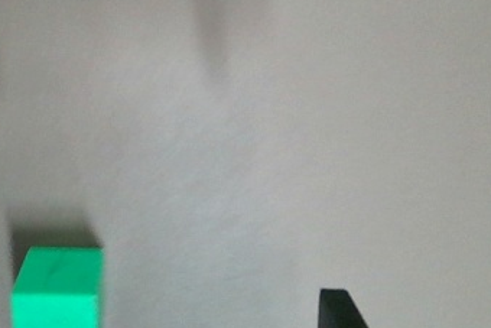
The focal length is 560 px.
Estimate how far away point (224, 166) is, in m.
0.263
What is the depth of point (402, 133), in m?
0.264
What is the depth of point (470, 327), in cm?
30.1
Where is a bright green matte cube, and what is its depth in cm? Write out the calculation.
Pixel: (57, 289)
Edges: (12, 303), (98, 306)
Size in the image = √((98 - 12)² + (306 - 303)²) = 86 px
Actual size ≈ 3.6 cm
Distance from the camera = focal length · actual size / size in the image = 560 · 3.6 / 86 = 23.4 cm
